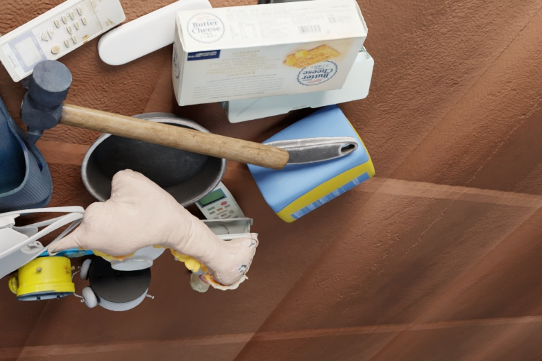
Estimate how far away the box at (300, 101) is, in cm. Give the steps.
Edge pixels: (228, 120), (374, 62)
Real size: about 20.3 cm
Size in the image = sqrt((374 - 228)^2 + (120 - 62)^2) = 157 px
Focal length: about 640 px
Depth = focal length * real size / size in the image = 640 * 20.3 / 157 = 82.8 cm
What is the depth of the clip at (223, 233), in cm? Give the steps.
Edge pixels: (170, 252), (252, 219)
Real size: about 13.6 cm
Size in the image = sqrt((252 - 170)^2 + (252 - 219)^2) = 88 px
Depth = focal length * real size / size in the image = 640 * 13.6 / 88 = 98.9 cm
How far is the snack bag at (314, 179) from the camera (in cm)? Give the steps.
Edge pixels: (260, 192), (360, 136)
Real size: about 17.1 cm
Size in the image = sqrt((360 - 260)^2 + (192 - 136)^2) = 115 px
Depth = focal length * real size / size in the image = 640 * 17.1 / 115 = 95.2 cm
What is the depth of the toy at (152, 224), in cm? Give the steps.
Edge pixels: (84, 210), (257, 246)
Real size: about 23.9 cm
Size in the image = sqrt((257 - 84)^2 + (246 - 210)^2) = 177 px
Depth = focal length * real size / size in the image = 640 * 23.9 / 177 = 86.4 cm
